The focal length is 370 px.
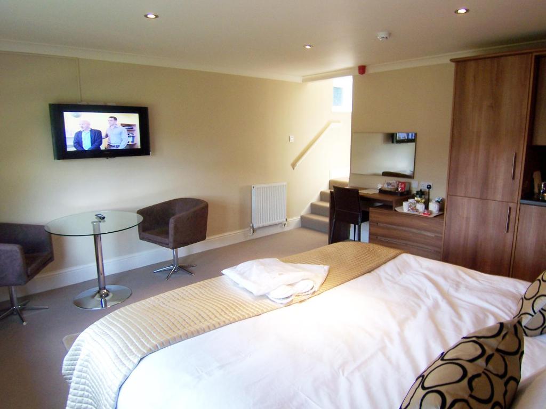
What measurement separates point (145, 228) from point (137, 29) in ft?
6.86

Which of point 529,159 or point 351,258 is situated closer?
point 351,258

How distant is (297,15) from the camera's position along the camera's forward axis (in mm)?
2686

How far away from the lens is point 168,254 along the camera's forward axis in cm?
465

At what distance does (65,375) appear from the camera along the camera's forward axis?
74.8 inches

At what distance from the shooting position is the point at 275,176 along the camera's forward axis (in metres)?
5.69

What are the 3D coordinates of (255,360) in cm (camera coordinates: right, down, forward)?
(-7, 63, 151)

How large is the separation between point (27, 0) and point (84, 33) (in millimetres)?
833

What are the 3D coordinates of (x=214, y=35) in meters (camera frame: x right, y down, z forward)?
(-0.51, -1.46, 3.24)

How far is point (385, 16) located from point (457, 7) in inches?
18.5

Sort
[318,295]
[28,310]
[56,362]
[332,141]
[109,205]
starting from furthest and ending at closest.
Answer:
[332,141], [109,205], [28,310], [56,362], [318,295]

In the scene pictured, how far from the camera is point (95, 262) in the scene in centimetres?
409

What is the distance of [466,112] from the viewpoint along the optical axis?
3.55 m

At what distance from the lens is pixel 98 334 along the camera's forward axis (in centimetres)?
177

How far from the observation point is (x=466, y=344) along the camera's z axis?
3.68ft

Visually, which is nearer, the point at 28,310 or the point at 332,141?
the point at 28,310

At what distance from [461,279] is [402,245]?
1.94 m

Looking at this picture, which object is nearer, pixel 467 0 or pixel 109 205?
pixel 467 0

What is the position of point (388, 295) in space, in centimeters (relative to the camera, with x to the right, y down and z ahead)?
(66, 52, 214)

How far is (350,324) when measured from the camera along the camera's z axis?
71.4 inches

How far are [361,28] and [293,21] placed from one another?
60 centimetres

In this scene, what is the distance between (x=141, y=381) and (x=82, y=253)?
9.66 feet

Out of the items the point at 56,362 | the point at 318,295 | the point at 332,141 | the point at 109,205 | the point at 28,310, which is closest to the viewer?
the point at 318,295
